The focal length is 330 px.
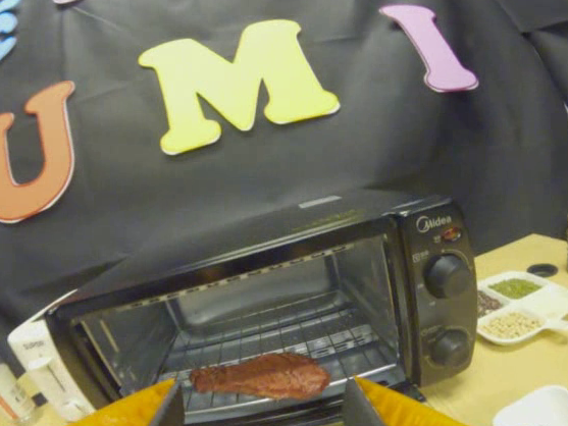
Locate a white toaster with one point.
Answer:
(44,364)

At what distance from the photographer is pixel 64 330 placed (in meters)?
0.200

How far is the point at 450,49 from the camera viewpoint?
64.0 centimetres

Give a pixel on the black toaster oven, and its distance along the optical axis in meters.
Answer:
(435, 237), 0.218 meters

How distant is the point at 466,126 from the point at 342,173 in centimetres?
34.9

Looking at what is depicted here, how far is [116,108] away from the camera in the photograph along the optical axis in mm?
561

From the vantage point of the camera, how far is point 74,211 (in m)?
0.542

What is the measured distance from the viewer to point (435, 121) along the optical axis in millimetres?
638

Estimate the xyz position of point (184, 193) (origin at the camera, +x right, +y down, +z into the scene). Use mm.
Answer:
(-179, -44, 575)

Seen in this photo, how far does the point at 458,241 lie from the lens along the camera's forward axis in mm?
219

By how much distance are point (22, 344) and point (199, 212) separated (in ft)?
1.283

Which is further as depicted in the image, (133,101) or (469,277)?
(133,101)

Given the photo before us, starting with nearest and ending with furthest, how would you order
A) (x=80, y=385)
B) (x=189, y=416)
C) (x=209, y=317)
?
1. (x=80, y=385)
2. (x=189, y=416)
3. (x=209, y=317)

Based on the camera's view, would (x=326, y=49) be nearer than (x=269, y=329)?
No

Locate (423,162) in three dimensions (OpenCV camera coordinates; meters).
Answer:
(0.289, -0.128, 0.634)

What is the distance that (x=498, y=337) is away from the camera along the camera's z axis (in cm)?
28.3

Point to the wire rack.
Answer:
(309, 328)

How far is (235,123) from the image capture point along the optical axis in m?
0.589

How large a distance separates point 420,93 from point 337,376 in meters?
0.656

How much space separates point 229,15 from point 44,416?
93.7 centimetres
